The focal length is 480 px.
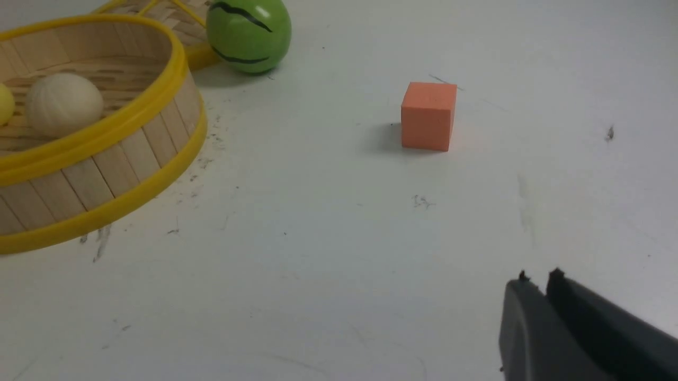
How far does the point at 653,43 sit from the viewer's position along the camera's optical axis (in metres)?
0.432

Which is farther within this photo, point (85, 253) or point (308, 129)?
point (308, 129)

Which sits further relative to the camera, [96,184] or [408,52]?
[408,52]

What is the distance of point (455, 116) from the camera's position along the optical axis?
1.241ft

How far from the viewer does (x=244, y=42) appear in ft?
1.351

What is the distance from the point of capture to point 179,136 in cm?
34.7

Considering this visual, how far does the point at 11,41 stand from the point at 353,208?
13.20 inches

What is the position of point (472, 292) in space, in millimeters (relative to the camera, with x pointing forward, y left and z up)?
(259, -66, -50)

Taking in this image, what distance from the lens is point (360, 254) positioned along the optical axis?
0.285 metres

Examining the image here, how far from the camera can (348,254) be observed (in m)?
0.286

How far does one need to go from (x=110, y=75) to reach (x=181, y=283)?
0.237m

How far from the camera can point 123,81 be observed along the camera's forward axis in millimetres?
411

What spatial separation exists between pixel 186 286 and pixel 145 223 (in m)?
0.068

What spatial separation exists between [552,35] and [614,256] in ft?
0.892

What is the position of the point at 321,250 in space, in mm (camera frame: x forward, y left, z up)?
(290, 17, -31)

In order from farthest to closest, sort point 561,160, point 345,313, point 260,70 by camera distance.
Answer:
point 260,70 > point 561,160 > point 345,313

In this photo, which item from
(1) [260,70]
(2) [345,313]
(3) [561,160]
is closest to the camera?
(2) [345,313]

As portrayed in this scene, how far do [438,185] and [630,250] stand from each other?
117mm

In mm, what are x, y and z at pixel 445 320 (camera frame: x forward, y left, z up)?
(248, -49, -62)

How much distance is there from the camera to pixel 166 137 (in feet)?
1.095

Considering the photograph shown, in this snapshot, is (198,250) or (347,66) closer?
(198,250)

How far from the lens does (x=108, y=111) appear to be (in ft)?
1.238

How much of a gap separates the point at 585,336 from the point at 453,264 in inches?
7.36
